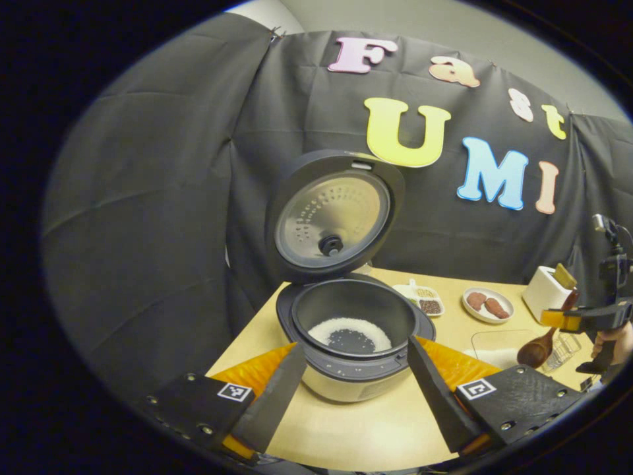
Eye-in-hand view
**Which has the larger distance to the camera, the point at (371, 301) or the lid at (333, 214)?**
The point at (371, 301).

**Is the point at (347, 307) further back in the scene than the cooker at (355, 343)? (Y/N)**
Y.

**How far is the point at (350, 103) from where the picture was taken, in inches? A rough figure will do.**
Around 28 inches.

**I need to know which of the point at (337, 220) and the point at (512, 303) is farther from the camera.**
The point at (512, 303).

**the depth at the point at (234, 123), in inches? A rough figure will do.**
Around 30 inches.

**Let me know the depth of the point at (252, 187). Report lengths in inches. A rough figure will do.**
Around 35 inches.

**If you measured straight from the cooker at (355, 343) to the lid at (333, 214) with a ruler, what would you get, in inches? A rough figure will do.**
Around 12 inches.

